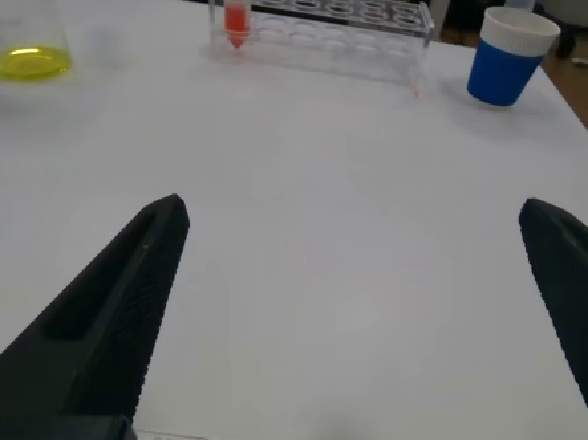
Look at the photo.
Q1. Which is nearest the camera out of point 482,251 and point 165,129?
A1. point 482,251

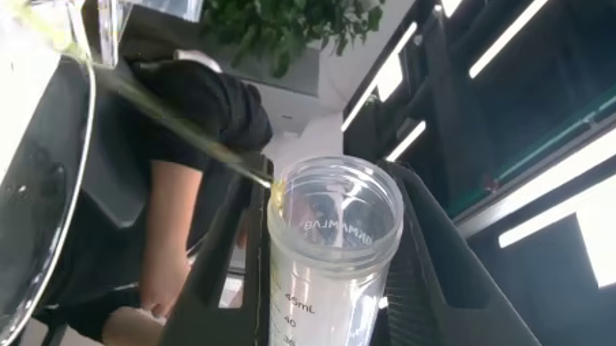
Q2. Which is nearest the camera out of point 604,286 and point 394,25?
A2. point 604,286

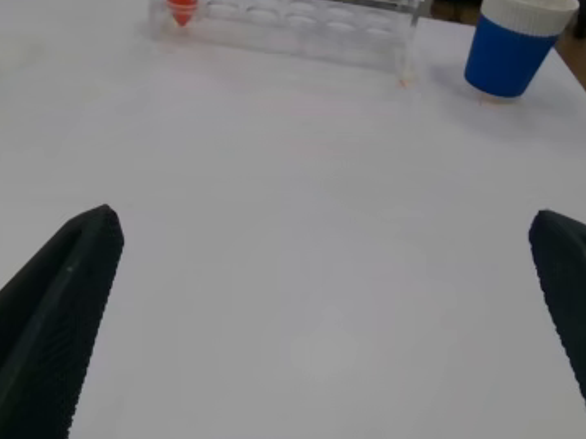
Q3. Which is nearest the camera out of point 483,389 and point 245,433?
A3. point 245,433

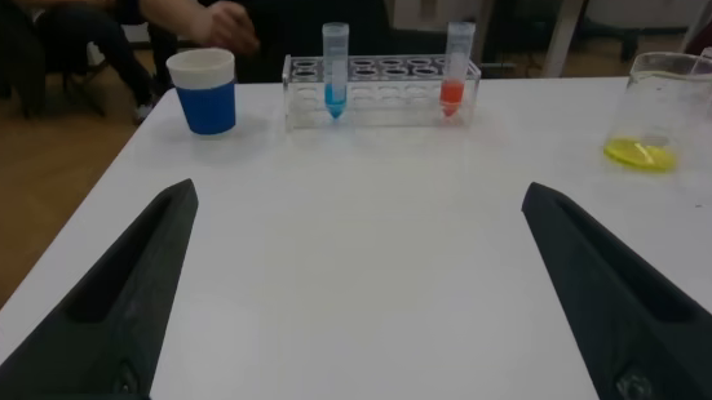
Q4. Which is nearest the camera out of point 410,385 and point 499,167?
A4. point 410,385

